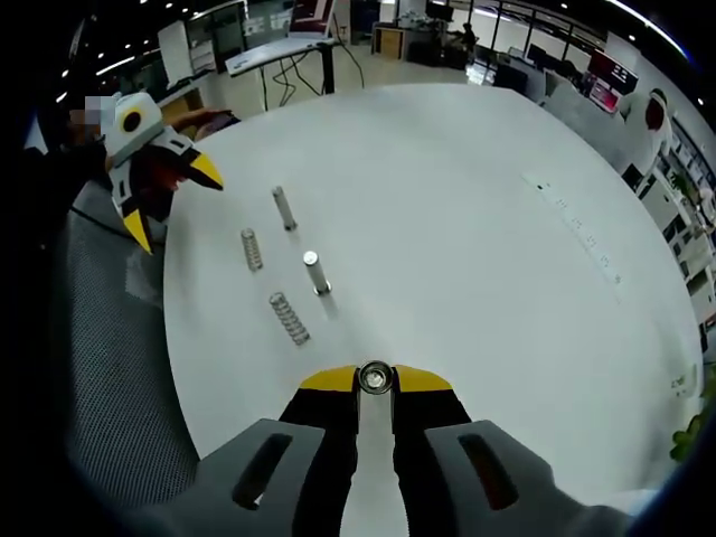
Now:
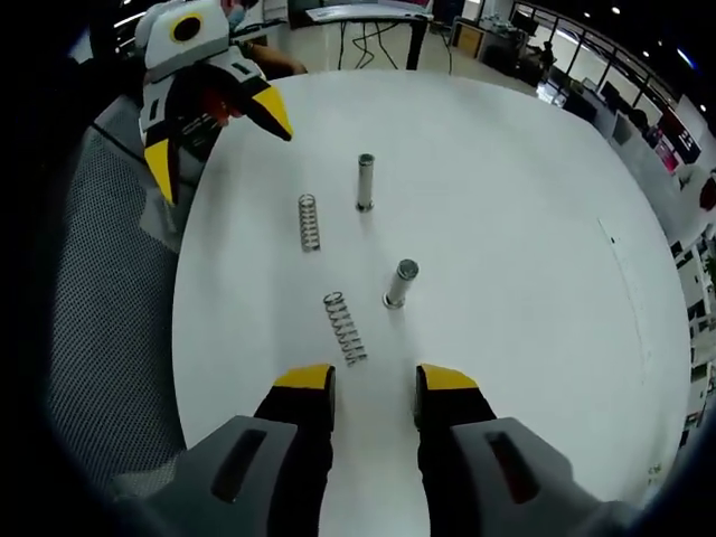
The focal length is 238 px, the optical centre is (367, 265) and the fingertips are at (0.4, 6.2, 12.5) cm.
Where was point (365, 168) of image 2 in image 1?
[278, 198]
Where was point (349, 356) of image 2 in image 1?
[297, 339]
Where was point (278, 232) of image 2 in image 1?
[231, 262]
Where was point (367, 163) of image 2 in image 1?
[279, 194]
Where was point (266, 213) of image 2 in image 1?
[220, 250]
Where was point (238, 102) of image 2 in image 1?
[181, 170]
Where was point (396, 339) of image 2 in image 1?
[332, 320]
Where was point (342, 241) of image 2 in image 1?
[279, 256]
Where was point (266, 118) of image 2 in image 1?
[203, 177]
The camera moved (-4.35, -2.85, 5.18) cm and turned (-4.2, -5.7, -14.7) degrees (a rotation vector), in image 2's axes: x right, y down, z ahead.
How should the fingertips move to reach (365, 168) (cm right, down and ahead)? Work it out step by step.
Same point in image 1: (278, 198)
Lens distortion: too large to triangulate
Estimated depth ≈ 16.6 cm
Right of the camera ≈ -0.2 cm
Down from the camera ≈ -7.2 cm
From the fingertips = (right, down, depth) - fingertips = (-0.2, -7.2, 16.6) - (0.4, 6.2, 12.5) = (-0.6, -13.4, 4.1) cm
Between the fingers? no
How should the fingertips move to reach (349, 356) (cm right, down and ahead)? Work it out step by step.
Same point in image 1: (297, 339)
Lens distortion: small
With the camera's turn undone = (297, 339) rotated by (4.2, 5.7, 14.7) degrees = (309, 303)
Parallax in y = 303 - 356 = -53 px
Pixels from centre = 303 - 265 = 38 px
Depth = (focal length × move down - pixels from centre × move ahead) / parallax = (238 × (-2.85) - 38 × 5.18) / (-53) = (-678.3 - 196.84) / (-53) = -875.14 / (-53) = 16.5 cm
Right of the camera ≈ -1.4 cm
Down from the camera ≈ 6.7 cm
From the fingertips = (right, down, depth) - fingertips = (-1.4, 6.7, 16.5) - (0.4, 6.2, 12.5) = (-1.8, 0.5, 4.0) cm
Between the fingers? no
